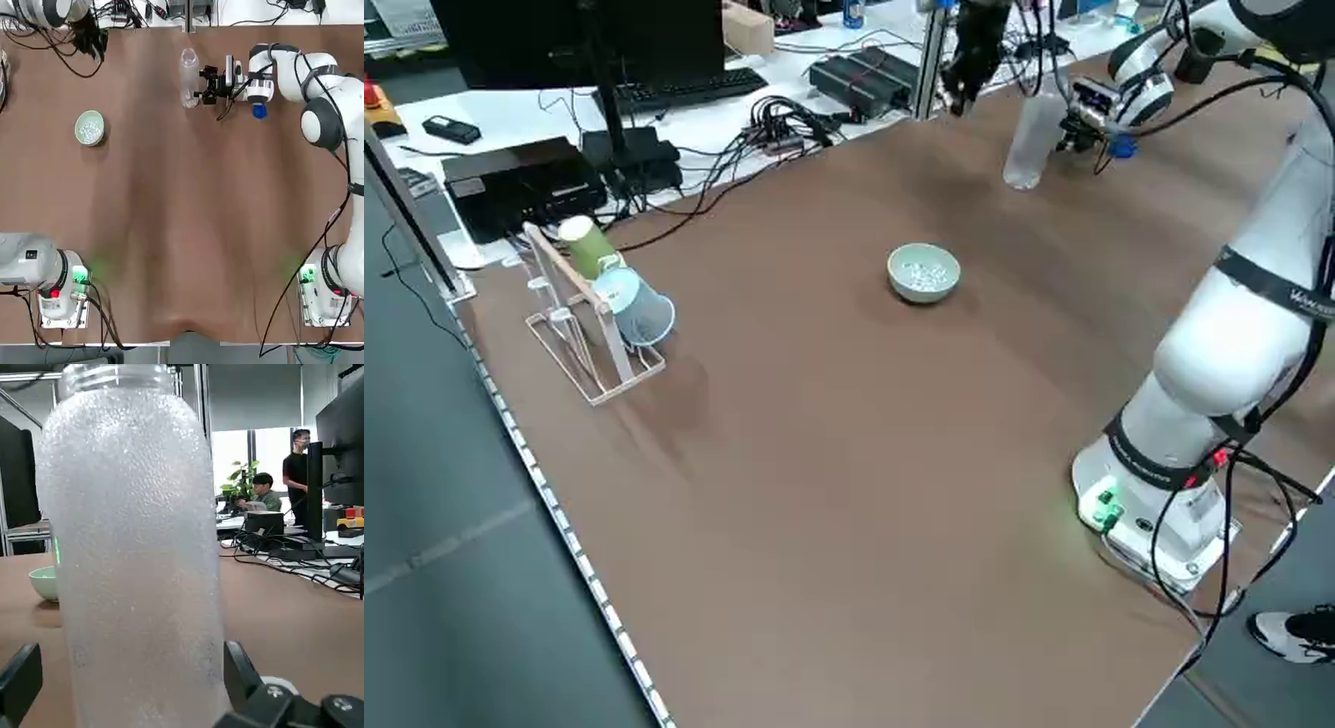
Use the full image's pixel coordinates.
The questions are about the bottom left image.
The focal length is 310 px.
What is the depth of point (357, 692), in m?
0.27
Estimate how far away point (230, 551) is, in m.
1.04
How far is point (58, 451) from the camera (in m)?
0.13
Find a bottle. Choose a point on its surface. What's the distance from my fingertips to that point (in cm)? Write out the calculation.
Where the fingertips would meet: at (135, 646), depth ~ 15.6 cm
Bottle: at (139, 552), depth ~ 12.9 cm
Ahead = object depth - fingertip depth = 12.9 - 15.6 = -2.7 cm
Right of the fingertips ~ 0.3 cm
Down from the fingertips ~ -4.8 cm
Total distance = sqrt(ahead**2 + right**2 + down**2) = sqrt((-2.7)**2 + 0.3**2 + (-4.8)**2) = 5.5 cm
